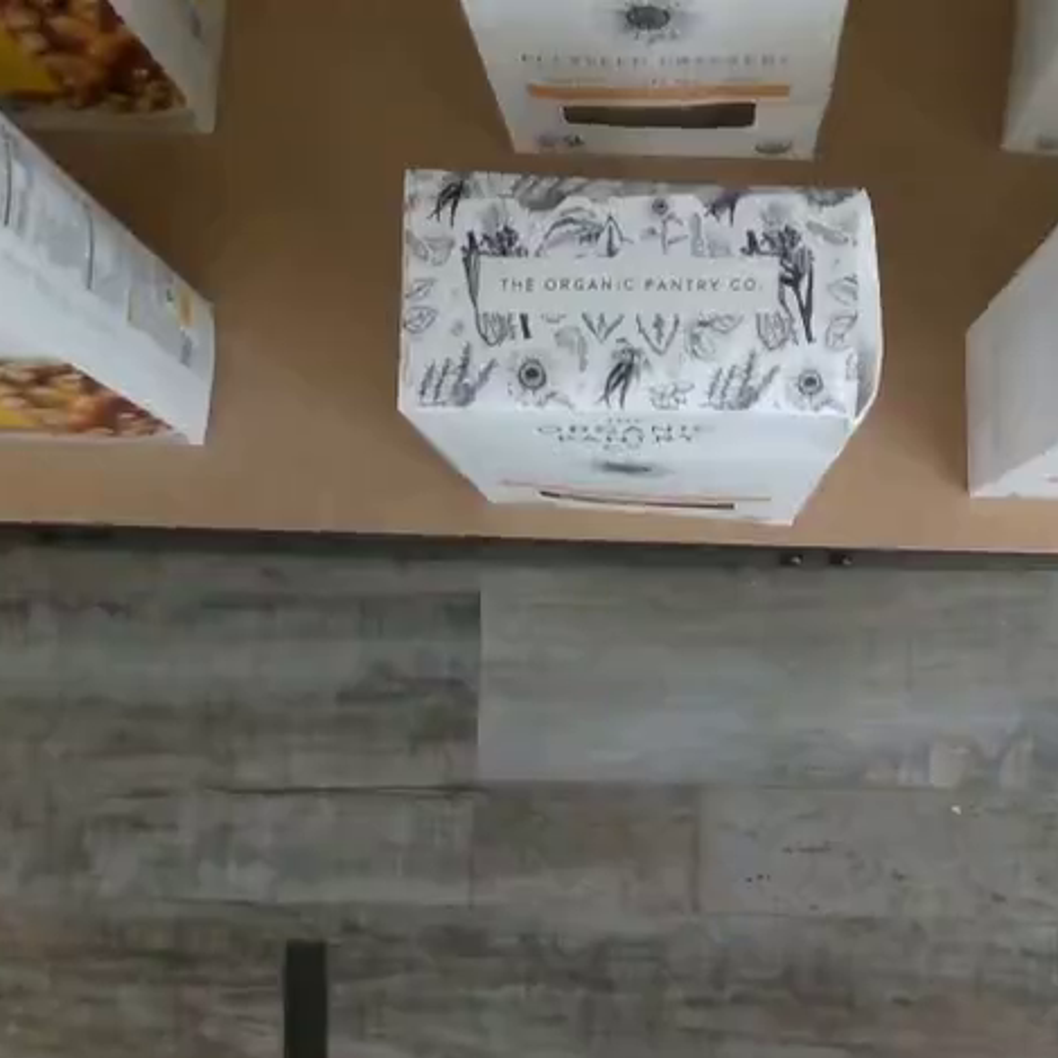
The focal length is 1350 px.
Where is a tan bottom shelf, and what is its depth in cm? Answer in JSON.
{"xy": [314, 271], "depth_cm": 54.7}
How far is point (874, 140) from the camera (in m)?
0.540
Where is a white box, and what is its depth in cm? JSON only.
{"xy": [637, 339], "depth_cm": 34.6}
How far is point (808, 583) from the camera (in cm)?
59.6
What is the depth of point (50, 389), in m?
0.443
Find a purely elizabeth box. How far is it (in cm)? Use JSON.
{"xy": [21, 271], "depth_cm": 38.4}
